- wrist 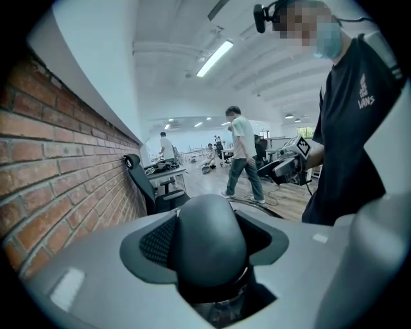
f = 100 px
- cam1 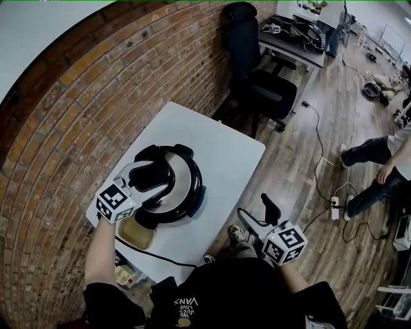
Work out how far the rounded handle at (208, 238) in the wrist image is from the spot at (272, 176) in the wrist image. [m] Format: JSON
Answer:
{"estimate_m": 0.33}
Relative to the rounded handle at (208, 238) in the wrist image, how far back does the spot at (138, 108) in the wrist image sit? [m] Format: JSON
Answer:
{"estimate_m": 2.18}
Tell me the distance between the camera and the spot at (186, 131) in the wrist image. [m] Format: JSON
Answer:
{"estimate_m": 4.61}
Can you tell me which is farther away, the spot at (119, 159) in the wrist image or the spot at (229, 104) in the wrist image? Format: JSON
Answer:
{"estimate": "spot at (229, 104) in the wrist image"}
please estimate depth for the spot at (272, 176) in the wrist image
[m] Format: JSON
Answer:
{"estimate_m": 0.31}
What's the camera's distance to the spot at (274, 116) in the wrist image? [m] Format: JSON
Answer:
{"estimate_m": 4.04}
